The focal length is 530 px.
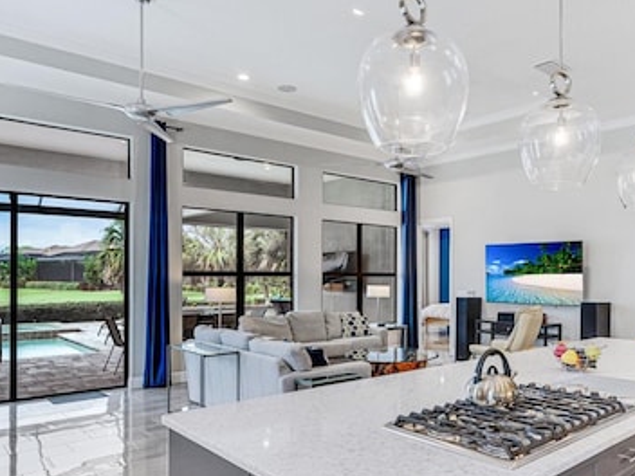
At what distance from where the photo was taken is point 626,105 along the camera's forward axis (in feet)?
20.5

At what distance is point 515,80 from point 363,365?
11.8ft

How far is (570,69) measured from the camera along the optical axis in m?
5.36

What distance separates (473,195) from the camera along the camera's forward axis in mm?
8832

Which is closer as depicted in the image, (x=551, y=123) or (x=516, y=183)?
(x=551, y=123)

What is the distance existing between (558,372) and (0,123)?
619 cm

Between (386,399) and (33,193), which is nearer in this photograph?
(386,399)

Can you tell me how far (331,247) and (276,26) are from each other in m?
4.42

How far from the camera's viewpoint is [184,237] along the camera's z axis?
7.38m

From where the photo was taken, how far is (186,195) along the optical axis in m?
7.37

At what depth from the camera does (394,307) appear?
9620 millimetres

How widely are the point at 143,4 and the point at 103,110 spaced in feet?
7.61

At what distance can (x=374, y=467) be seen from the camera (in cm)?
136

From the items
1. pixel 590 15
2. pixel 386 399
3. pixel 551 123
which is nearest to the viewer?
pixel 386 399

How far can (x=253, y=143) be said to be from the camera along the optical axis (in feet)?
25.9

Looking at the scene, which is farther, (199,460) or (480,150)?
(480,150)

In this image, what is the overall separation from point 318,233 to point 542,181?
5.56 metres

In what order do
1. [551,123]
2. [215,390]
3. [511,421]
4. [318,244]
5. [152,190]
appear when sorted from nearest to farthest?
[511,421] < [551,123] < [215,390] < [152,190] < [318,244]

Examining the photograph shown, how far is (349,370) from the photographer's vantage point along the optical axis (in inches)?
186

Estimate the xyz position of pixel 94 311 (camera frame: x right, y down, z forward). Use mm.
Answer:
(-2587, 898, 6775)

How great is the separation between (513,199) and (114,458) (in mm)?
6507

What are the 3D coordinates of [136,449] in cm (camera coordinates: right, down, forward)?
(-139, 168, 434)

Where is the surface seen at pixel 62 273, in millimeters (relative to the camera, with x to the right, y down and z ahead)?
(-2870, 436, 6645)
